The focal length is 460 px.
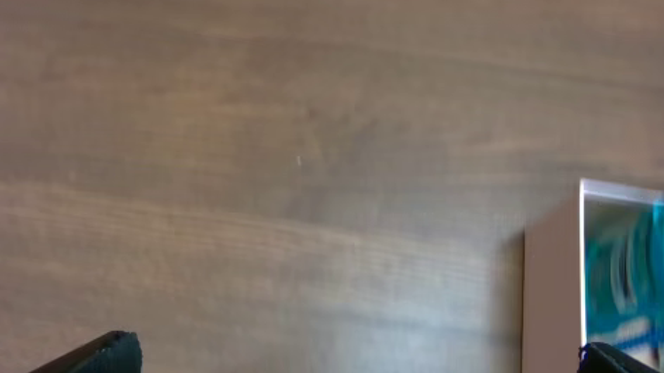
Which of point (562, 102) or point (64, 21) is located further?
point (64, 21)

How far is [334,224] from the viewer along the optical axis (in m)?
0.413

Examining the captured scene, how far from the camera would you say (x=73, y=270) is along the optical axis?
394 millimetres

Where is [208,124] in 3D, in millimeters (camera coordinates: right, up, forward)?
(-120, 60, 454)

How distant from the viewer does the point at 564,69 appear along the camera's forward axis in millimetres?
486

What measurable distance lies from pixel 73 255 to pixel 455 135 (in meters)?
0.364

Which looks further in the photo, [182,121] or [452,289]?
[182,121]

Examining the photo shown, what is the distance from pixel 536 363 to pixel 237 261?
0.838 feet

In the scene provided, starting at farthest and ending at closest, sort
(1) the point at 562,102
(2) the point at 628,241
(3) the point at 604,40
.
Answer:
1. (3) the point at 604,40
2. (1) the point at 562,102
3. (2) the point at 628,241

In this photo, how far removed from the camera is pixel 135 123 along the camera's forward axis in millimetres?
454

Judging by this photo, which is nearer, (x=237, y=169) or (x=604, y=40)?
(x=237, y=169)

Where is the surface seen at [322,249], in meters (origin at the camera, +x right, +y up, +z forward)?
(-0.008, -0.056, 0.403)

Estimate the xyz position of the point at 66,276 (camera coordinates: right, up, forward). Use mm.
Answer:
(-223, -76, 392)

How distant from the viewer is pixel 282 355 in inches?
14.46

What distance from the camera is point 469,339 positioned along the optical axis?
0.372 meters

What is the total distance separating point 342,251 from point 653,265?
232mm

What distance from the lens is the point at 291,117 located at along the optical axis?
458 mm

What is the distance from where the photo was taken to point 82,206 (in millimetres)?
418

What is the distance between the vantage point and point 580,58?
0.493 meters

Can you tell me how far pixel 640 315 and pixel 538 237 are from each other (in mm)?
97

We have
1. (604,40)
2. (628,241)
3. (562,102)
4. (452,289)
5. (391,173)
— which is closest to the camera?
(628,241)

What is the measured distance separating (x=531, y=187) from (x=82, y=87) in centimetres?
45.3

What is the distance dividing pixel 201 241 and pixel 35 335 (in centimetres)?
14.6
